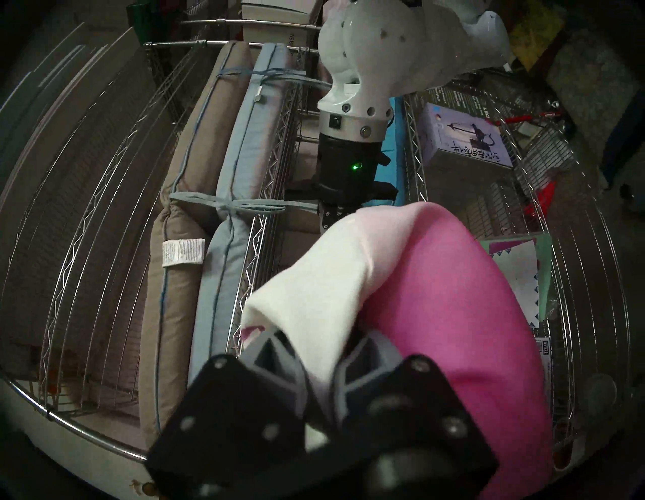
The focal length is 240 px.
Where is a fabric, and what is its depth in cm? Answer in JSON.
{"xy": [195, 170], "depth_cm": 54.0}
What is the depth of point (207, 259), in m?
0.498
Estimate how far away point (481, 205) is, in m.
1.295
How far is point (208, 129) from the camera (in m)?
0.583
